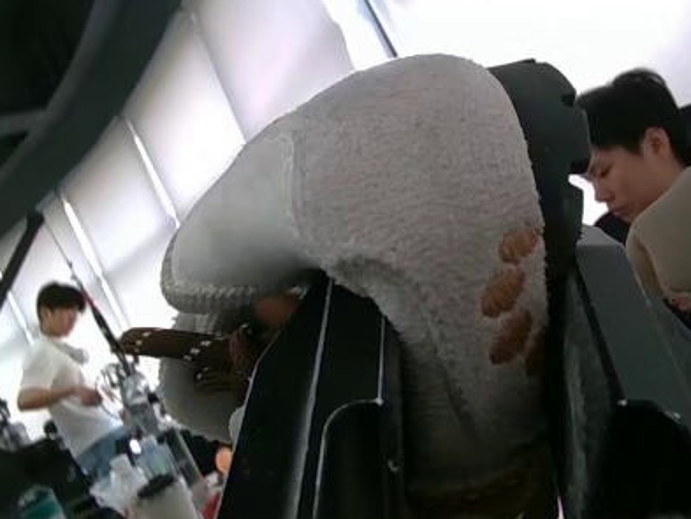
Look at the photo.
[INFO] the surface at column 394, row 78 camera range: 7.3 cm
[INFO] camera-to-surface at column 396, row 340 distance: 6.9 cm
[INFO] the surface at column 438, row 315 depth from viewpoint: 6.8 cm
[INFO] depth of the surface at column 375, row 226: 6.7 cm
